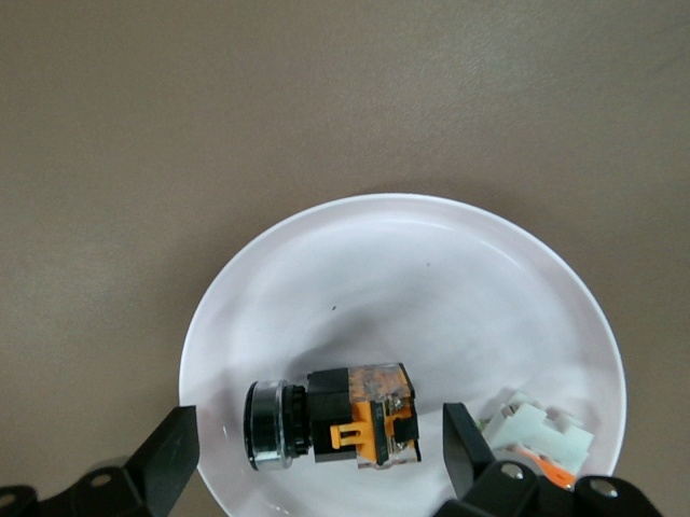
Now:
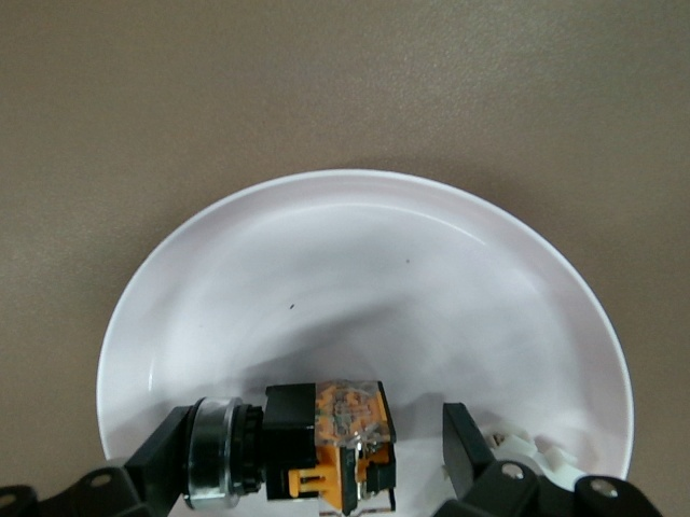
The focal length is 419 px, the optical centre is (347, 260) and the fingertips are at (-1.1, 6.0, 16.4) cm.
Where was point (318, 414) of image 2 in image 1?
[351, 385]
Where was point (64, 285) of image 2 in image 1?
[143, 302]
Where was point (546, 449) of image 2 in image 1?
[555, 417]
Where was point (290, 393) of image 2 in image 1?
[327, 375]
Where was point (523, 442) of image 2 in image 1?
[535, 409]
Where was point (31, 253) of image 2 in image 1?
[117, 277]
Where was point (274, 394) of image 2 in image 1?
[314, 377]
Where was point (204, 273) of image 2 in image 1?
[260, 285]
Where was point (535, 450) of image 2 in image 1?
[545, 417]
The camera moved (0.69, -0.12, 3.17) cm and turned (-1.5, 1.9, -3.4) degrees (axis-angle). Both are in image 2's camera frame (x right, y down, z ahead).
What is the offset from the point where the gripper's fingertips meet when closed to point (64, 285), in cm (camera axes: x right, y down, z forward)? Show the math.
Same point in image 1: (143, 302)
Lens distortion: small
Corrected for the turn = (143, 302) rotated by (1.5, -1.9, 3.4) degrees = (124, 279)
Parallax in x = 124 - 64 = 60 px
Pixels from centre = 124 - 347 = -223 px
Depth = (focal length · move right - pixels from centre · move ahead) / parallax = (419 · 0.69 - (-223) · 3.17) / 60 = (289.11 - (-706.91)) / 60 = 996.02 / 60 = 16.6 cm
Right of the camera ≈ -11.4 cm
Down from the camera ≈ 1.0 cm
From the fingertips = (right, down, depth) - fingertips = (-11.4, 1.0, 16.6) - (-1.1, 6.0, 16.4) = (-10.3, -5.0, 0.2) cm
Between the fingers? no
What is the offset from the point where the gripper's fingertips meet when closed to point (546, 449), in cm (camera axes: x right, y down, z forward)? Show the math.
Same point in image 1: (555, 417)
Lens distortion: small
Corrected for the turn = (555, 417) rotated by (1.5, -1.9, 3.4) degrees = (527, 414)
Parallax in y = 414 - 449 = -35 px
Pixels from centre = 414 - 260 = 154 px
Depth = (focal length · move down - pixels from centre · move ahead) / parallax = (419 · (-0.12) - 154 · 3.17) / (-35) = (-50.28 - 488.18) / (-35) = -538.46 / (-35) = 15.4 cm
Right of the camera ≈ 7.4 cm
Down from the camera ≈ 7.1 cm
From the fingertips = (right, down, depth) - fingertips = (7.4, 7.1, 15.4) - (-1.1, 6.0, 16.4) = (8.5, 1.1, -1.0) cm
Between the fingers? no
